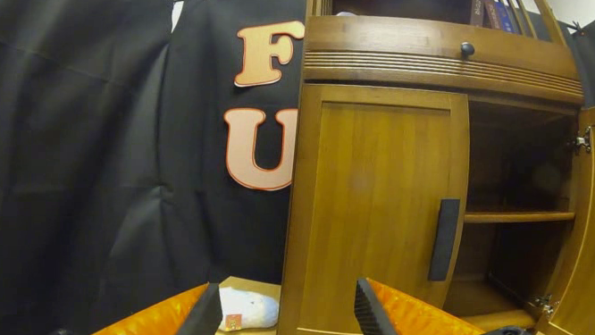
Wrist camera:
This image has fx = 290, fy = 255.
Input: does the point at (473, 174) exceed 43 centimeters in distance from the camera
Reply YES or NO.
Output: YES.
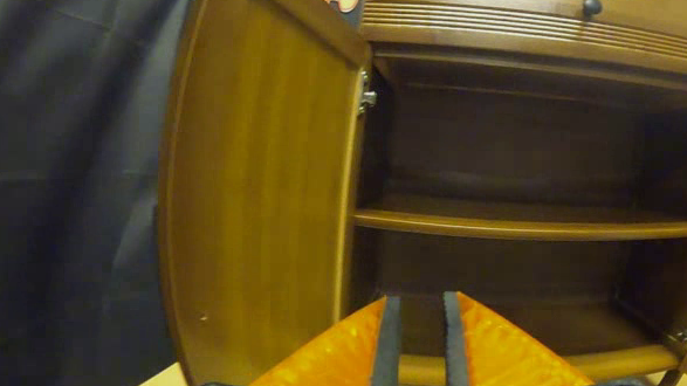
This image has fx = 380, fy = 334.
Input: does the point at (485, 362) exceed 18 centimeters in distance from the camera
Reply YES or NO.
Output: NO.
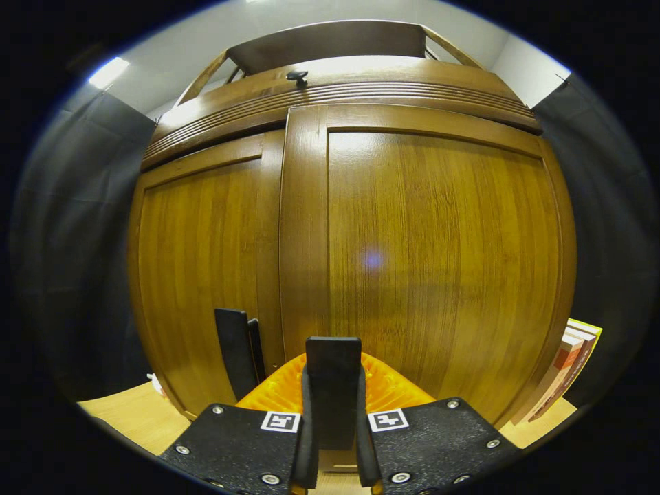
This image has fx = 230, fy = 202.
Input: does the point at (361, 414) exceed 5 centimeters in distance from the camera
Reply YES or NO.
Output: YES.
